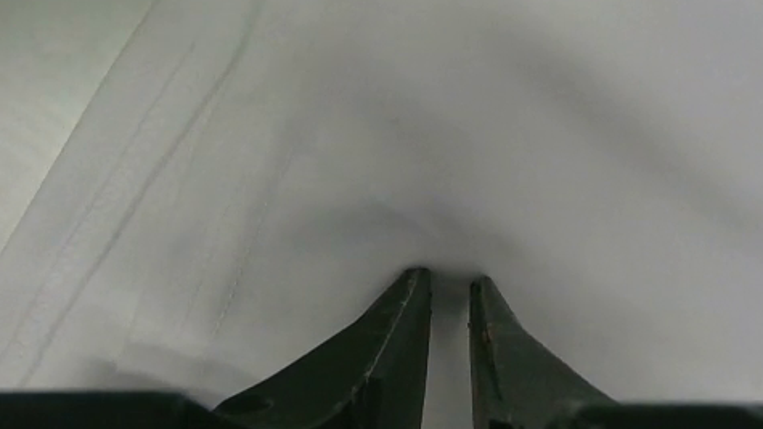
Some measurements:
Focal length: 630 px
> Say whether the arm needs to shift left or right to align with the white cloth near x=644, y=71.
Right
> How far off is the white cloth near x=644, y=71 from whoever took this picture?
147 mm
